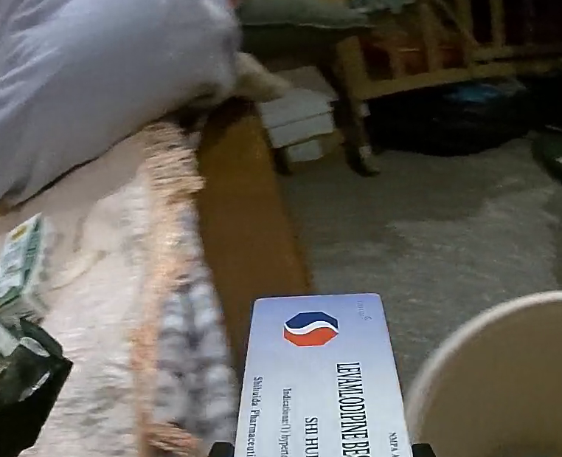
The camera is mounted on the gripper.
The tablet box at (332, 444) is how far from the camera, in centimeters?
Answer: 9.8 centimeters
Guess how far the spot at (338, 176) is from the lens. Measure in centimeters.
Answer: 117.1 centimeters
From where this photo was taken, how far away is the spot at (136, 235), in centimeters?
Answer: 35.2 centimeters
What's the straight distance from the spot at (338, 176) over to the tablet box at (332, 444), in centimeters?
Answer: 109.7 centimeters
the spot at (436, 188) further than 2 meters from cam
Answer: No
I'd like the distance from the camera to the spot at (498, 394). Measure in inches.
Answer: 13.5 inches
